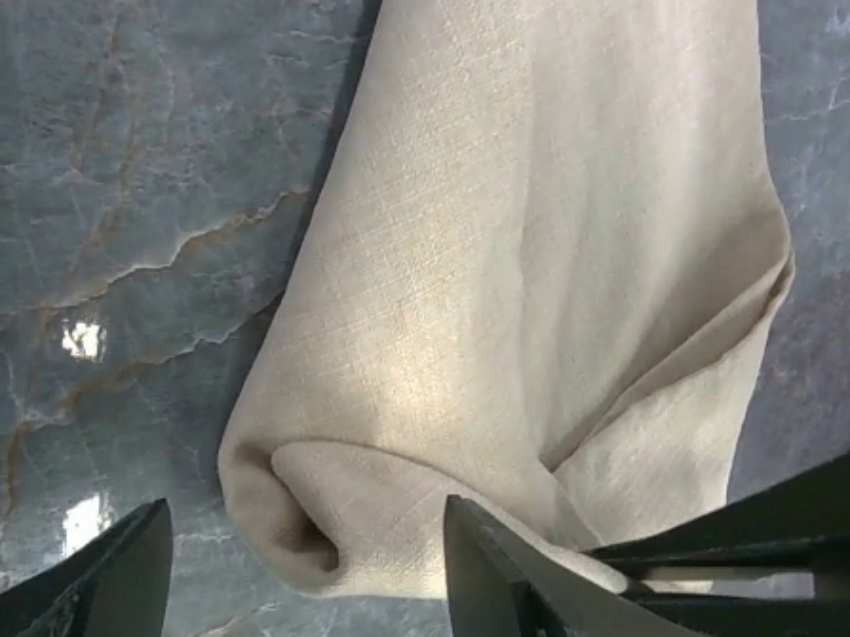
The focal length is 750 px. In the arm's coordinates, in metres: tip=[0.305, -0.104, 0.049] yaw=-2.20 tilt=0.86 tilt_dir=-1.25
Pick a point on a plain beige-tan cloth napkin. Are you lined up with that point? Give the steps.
Plain beige-tan cloth napkin: pixel (542, 272)
Where the gripper would land if lowered straight down: (220, 477)
Gap right in the image ≈ 0.112 m
Gap up in the image ≈ 0.046 m
Image right, in the arm's axes = (cos(yaw), sin(yaw)) = (cos(-2.20), sin(-2.20)) = (-0.589, -0.808)
Image up, in the arm's axes = (-sin(yaw), cos(yaw)) = (0.808, -0.589)
Move = gap right * image right + gap up * image up = 0.112 * (-0.589, -0.808) + 0.046 * (0.808, -0.589) = (-0.029, -0.118) m
Goal = tip + move = (0.305, -0.104) + (-0.029, -0.118) = (0.276, -0.222) m
Distance to move = sqrt((-0.029)^2 + (-0.118)^2) = 0.122 m
Lined up (within 0.02 m)? 0.122 >= 0.02, so no
